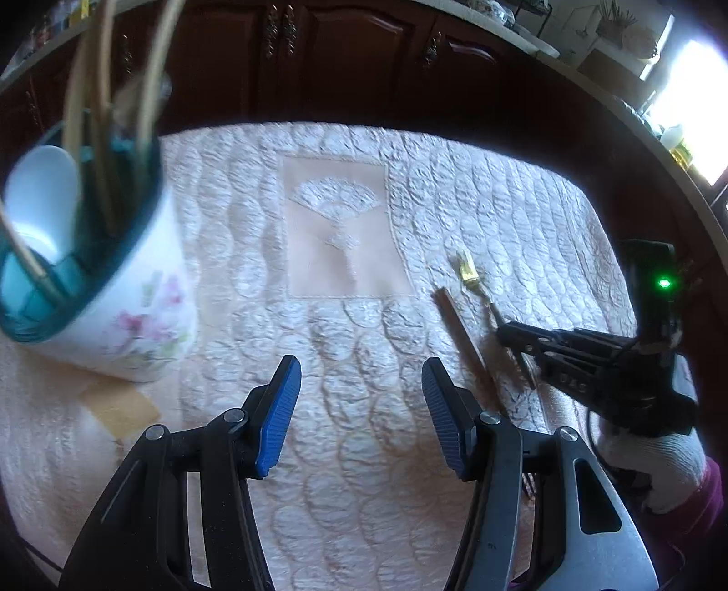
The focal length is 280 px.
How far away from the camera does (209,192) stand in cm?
21.0

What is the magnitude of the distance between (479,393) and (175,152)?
347 mm

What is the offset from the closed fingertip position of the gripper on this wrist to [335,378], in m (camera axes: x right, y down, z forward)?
(-0.016, 0.020, 0.053)

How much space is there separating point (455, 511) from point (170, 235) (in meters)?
0.249

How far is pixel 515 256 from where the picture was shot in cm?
27.4

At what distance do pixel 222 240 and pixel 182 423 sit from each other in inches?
5.67

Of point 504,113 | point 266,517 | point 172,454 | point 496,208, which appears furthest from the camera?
point 504,113

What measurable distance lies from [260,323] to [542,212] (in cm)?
36.2

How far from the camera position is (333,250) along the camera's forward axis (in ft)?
0.719

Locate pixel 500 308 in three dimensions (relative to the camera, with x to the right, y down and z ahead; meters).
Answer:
(0.133, 0.011, 0.242)

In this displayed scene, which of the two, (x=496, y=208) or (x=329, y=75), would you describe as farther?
(x=329, y=75)

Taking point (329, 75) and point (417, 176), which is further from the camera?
point (329, 75)

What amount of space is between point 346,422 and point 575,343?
179 millimetres

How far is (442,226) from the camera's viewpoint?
257mm

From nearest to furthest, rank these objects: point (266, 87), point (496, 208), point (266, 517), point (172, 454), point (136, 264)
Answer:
point (172, 454), point (136, 264), point (266, 517), point (496, 208), point (266, 87)

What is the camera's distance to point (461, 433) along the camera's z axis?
0.072 meters

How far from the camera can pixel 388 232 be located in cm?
23.8

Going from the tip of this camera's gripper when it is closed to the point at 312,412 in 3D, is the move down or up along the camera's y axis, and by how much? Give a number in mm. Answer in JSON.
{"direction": "down", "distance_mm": 40}

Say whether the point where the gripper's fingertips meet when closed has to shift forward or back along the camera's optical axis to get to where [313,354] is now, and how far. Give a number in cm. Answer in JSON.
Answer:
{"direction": "forward", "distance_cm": 5.6}

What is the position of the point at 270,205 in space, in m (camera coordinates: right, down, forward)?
(-0.075, -0.077, 0.219)

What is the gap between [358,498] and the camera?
14.9 centimetres

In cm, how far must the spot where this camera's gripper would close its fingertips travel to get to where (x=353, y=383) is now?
5.9

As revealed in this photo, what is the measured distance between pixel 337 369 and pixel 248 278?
0.304 ft

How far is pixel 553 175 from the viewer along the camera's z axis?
0.341 meters

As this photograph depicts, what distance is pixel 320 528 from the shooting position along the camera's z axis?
13.3 centimetres

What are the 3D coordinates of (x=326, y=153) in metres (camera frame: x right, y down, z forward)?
(-0.030, -0.134, 0.236)

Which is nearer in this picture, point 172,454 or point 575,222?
point 172,454
